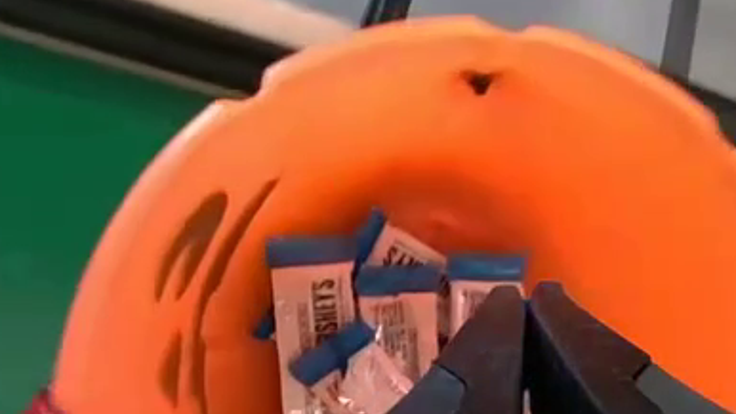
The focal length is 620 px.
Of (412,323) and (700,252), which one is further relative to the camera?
(412,323)

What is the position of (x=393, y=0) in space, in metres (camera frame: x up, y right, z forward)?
(0.076, 0.010, 0.230)

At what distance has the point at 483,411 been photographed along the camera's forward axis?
6.3cm

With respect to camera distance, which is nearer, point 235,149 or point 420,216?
point 235,149

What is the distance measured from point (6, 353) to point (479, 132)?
0.18m

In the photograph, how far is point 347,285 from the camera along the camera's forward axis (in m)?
0.23

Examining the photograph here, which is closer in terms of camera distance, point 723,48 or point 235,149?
point 235,149

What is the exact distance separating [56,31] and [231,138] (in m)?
0.15

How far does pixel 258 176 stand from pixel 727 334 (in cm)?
14.3

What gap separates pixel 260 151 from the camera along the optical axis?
0.16m

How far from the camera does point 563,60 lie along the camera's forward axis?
14.4 centimetres

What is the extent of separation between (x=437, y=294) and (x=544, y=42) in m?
0.13

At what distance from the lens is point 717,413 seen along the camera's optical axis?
0.191ft

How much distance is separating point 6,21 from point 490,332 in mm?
236

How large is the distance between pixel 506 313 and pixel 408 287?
15.1 centimetres

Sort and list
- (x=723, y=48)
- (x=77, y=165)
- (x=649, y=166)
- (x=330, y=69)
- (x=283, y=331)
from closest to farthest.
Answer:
1. (x=330, y=69)
2. (x=649, y=166)
3. (x=283, y=331)
4. (x=77, y=165)
5. (x=723, y=48)

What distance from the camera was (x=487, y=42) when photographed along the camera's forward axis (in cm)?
14.0

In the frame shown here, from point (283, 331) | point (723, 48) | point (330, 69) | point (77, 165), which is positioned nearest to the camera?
point (330, 69)

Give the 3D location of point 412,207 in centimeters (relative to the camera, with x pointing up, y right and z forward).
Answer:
(0.0, 1.9, 25.0)

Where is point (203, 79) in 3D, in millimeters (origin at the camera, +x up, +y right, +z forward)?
(50, -63, 257)

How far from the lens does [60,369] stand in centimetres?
11.8

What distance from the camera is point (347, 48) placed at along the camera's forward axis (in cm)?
13.0

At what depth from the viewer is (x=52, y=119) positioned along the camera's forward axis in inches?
9.85
